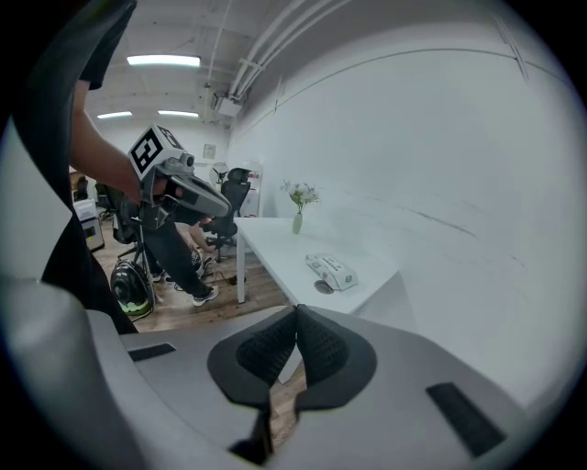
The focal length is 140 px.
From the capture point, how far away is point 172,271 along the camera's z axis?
0.893 meters

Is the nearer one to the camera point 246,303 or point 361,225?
point 361,225

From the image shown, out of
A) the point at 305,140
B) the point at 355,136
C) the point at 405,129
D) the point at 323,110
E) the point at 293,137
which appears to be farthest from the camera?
the point at 293,137

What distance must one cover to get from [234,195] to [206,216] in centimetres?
170.5

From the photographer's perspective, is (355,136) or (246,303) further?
(246,303)

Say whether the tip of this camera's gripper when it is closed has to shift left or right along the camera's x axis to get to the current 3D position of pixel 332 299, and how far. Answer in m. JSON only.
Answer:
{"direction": "right", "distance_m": 0.129}

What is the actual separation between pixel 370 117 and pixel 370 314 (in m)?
1.370

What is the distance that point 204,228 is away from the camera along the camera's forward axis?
69.25 inches

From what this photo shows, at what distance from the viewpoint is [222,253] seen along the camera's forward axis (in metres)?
2.063

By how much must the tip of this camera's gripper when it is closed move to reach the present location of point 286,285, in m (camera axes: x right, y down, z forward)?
(-0.016, 0.110, 0.333)

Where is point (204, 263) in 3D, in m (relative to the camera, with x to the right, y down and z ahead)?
(-1.229, 0.380, 1.712)

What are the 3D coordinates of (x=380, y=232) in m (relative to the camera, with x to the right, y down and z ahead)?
(0.535, -0.023, 0.776)

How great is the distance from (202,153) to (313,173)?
5887 millimetres

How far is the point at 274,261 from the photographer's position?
1.876 ft

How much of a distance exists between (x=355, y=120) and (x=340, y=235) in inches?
34.88

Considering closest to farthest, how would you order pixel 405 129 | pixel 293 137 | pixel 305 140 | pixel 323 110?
pixel 405 129, pixel 323 110, pixel 305 140, pixel 293 137

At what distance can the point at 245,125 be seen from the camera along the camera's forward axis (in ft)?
10.092

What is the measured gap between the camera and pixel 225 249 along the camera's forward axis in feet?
7.202

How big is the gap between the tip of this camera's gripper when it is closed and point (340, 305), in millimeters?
357

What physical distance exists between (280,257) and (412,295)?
78.1 centimetres

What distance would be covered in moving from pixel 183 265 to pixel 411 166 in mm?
1715

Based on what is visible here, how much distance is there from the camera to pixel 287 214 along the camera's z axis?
1629 millimetres

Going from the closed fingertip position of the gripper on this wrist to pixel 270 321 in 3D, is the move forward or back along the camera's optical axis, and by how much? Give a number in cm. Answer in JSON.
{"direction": "back", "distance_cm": 2.4}

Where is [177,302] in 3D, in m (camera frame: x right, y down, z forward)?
(-1.160, 0.659, 1.063)

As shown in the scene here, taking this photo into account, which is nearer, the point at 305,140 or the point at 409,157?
the point at 409,157

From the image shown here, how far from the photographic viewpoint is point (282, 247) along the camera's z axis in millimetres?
709

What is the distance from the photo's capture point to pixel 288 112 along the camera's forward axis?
4.868ft
